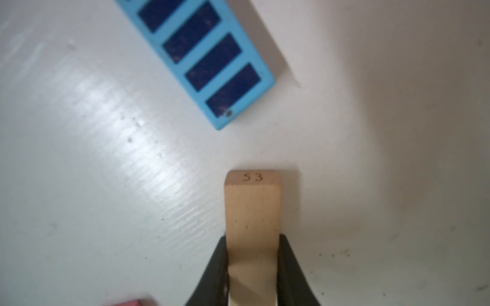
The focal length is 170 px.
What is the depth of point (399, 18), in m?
0.074
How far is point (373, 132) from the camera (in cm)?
8.7
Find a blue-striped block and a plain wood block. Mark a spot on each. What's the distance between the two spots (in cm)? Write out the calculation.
Blue-striped block: pixel (209, 61), depth ≈ 6.0 cm
Plain wood block: pixel (251, 206), depth ≈ 7.4 cm
Offset in the image plane ≈ 5.4 cm
Depth offset = 7.4 − 6.0 = 1.4 cm
Total distance = √(offset in the image plane² + depth offset²) = √(5.4² + 1.4²) = 5.6 cm
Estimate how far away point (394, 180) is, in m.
0.097
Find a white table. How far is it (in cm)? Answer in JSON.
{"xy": [79, 158], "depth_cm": 8.2}
